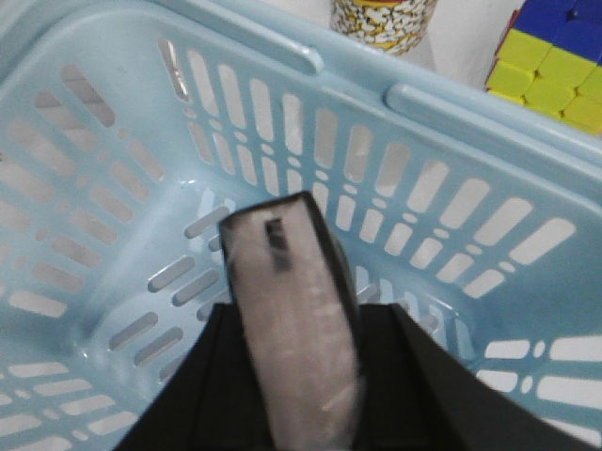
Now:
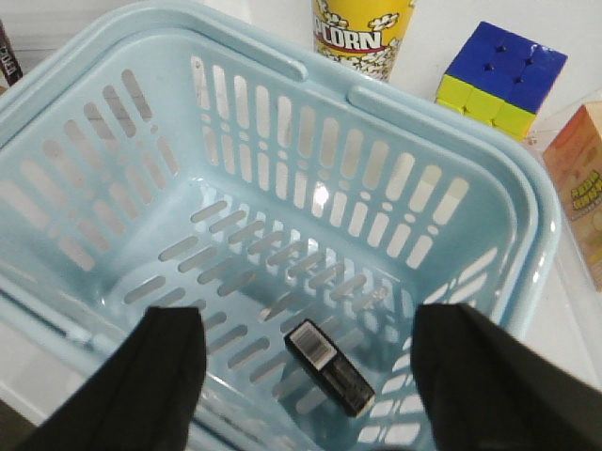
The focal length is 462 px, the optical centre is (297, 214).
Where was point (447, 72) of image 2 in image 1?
[514, 26]
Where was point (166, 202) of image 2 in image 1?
[153, 214]
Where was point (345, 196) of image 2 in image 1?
[381, 215]
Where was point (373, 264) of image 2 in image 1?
[418, 286]
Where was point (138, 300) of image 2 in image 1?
[127, 345]
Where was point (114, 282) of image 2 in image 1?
[95, 323]
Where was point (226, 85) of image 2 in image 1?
[208, 76]
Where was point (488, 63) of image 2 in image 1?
[571, 9]
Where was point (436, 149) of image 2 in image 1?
[529, 179]
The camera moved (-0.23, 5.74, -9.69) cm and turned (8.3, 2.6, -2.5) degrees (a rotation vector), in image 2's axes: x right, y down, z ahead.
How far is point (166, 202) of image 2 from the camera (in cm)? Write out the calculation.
Same point in image 1: (153, 214)
Lens distortion: small
Corrected for the turn = (153, 214) rotated by (-8.3, -2.6, 2.5) degrees = (127, 275)
Disparity in y = 275 - 202 = 73 px
Pixels from centre = 275 - 214 = 61 px
Depth = (focal length · move down - pixels from centre · move ahead) / disparity = (462 · 5.74 - 61 · (-9.69)) / 73 = (2651.88 - (-591.09)) / 73 = 3242.97 / 73 = 44.4 cm
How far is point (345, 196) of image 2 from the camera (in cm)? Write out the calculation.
Same point in image 1: (381, 215)
Lens distortion: small
Corrected for the turn = (381, 215) rotated by (-8.3, -2.6, 2.5) degrees = (359, 285)
Disparity in y = 285 - 196 = 89 px
Pixels from centre = 285 - 214 = 71 px
Depth = (focal length · move down - pixels from centre · move ahead) / disparity = (462 · 5.74 - 71 · (-9.69)) / 89 = (2651.88 - (-687.99)) / 89 = 3339.87 / 89 = 37.5 cm
